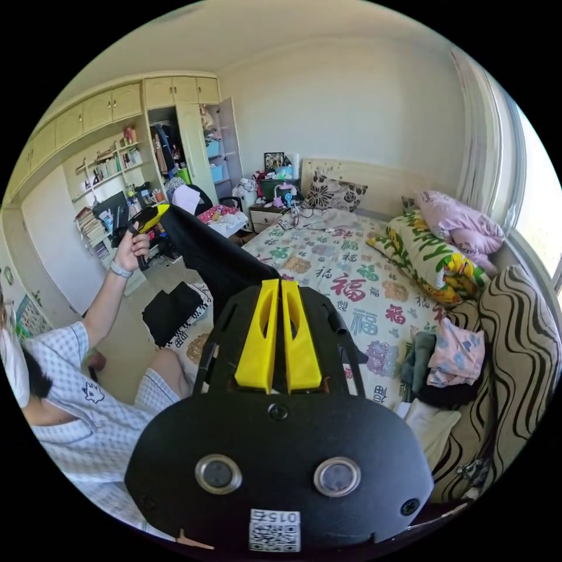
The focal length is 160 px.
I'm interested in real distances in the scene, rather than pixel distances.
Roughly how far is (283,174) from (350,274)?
165.8 centimetres

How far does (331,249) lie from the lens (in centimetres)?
128.4

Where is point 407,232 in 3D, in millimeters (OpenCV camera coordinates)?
(956, -395, 1003)

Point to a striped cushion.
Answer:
(515, 352)

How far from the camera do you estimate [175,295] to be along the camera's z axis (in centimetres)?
89.1

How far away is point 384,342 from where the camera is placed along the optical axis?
0.681 meters

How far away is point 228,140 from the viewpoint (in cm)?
214.5

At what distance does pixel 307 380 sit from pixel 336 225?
171.9 centimetres

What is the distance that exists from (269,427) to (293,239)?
59.02 inches

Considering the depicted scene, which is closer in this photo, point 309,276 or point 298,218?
point 309,276

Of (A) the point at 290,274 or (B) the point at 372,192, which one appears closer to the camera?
(A) the point at 290,274

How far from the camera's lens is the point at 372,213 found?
177.6 cm

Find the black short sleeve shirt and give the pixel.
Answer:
(216, 257)

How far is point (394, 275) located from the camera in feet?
3.336

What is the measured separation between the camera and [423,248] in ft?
2.678

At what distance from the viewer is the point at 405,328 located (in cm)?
71.7

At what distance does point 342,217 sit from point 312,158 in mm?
1022

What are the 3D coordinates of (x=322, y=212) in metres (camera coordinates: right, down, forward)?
(0.454, -0.802, 1.691)

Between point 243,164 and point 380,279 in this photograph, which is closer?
point 380,279
